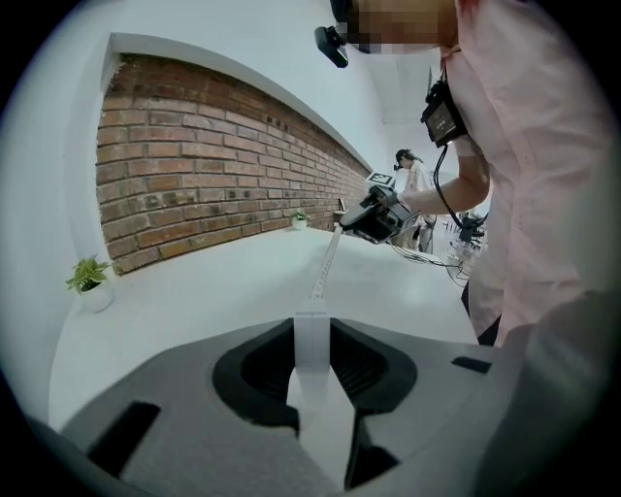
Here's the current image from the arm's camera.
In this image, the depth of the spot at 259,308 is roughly 194 mm.
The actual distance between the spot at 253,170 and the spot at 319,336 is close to 750 mm.
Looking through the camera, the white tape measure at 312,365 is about 90 mm away.
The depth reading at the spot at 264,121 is 591 mm.
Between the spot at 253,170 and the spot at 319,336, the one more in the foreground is the spot at 319,336.
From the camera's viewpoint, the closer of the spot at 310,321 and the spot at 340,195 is the spot at 310,321.
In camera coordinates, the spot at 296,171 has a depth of 893 mm.
